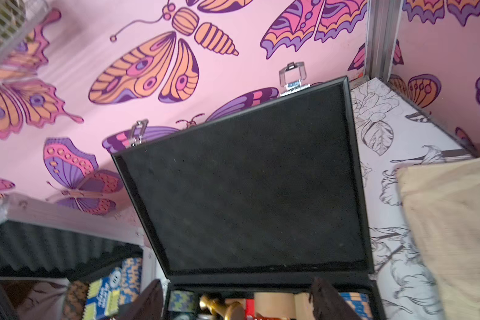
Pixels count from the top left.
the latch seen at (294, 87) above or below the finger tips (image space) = Above
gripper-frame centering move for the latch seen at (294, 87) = Right: 5.3 centimeters; up: 6.9 centimeters
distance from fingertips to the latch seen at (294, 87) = 17.4 centimeters
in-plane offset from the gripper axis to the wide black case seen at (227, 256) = Left: 1.7 centimeters; down: 14.9 centimeters
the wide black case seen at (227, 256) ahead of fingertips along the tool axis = 15.7 centimeters
